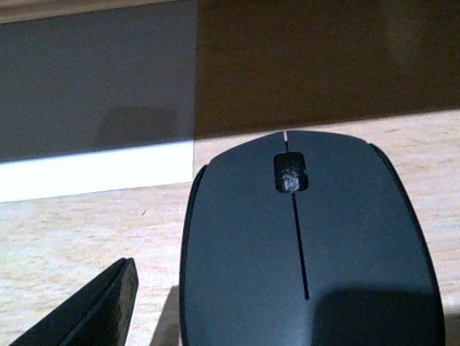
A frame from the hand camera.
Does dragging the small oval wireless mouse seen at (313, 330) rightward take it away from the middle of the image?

Yes.

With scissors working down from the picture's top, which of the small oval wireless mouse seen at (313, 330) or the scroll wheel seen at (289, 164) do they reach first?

The scroll wheel.

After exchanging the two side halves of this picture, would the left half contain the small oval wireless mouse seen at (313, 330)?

Yes.

